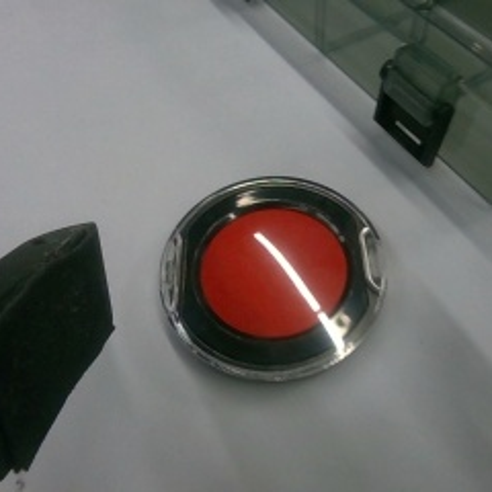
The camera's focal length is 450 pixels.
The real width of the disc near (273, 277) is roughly 2.4 in.
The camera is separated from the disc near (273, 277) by 4.8 in.
